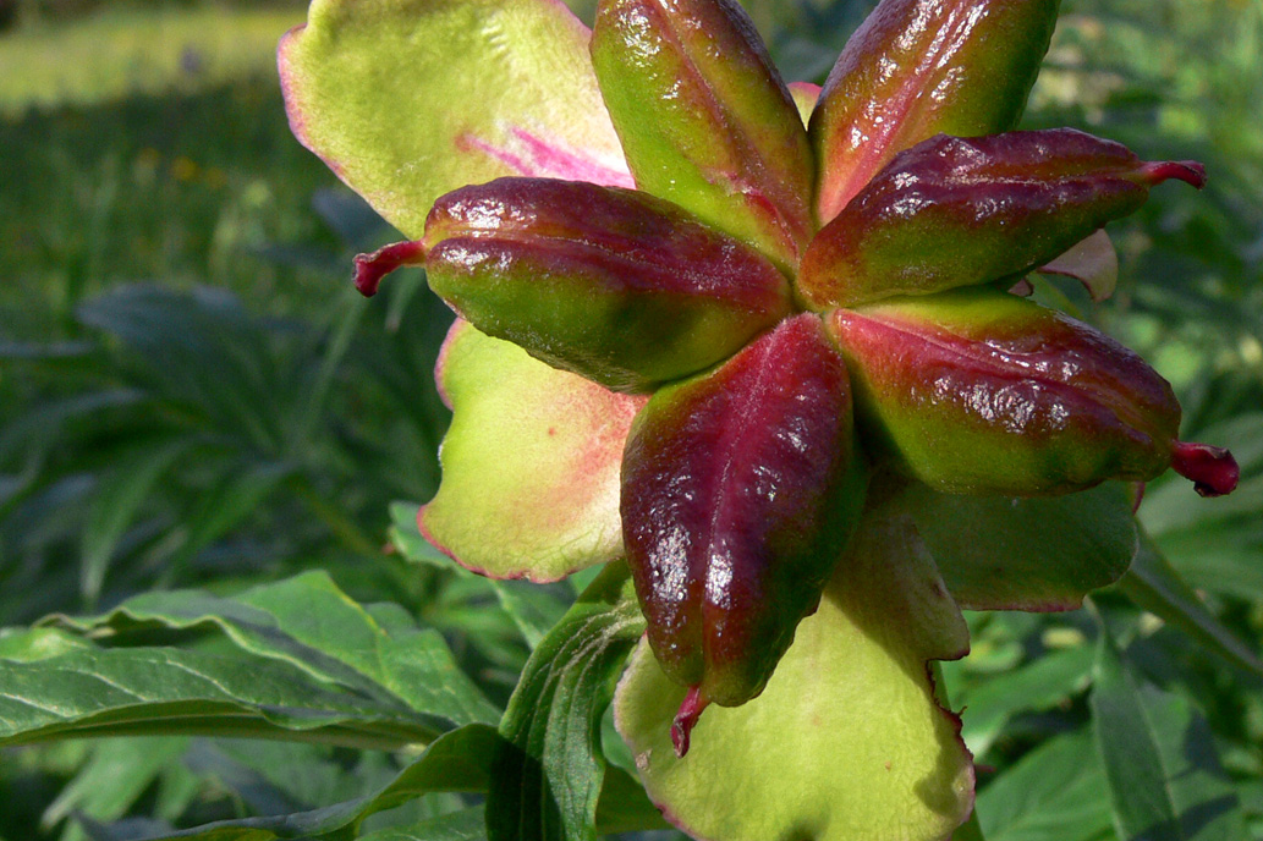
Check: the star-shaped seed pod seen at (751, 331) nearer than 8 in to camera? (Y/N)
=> Y
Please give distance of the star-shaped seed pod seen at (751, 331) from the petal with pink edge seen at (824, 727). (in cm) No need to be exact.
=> My estimate is 3 cm.
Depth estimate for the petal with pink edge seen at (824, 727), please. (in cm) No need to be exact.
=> Its depth is about 15 cm.
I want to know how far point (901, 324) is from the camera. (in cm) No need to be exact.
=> Looks like 15 cm.
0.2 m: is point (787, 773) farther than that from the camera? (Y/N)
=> N
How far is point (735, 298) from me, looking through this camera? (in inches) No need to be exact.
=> It's roughly 6 in from the lens.
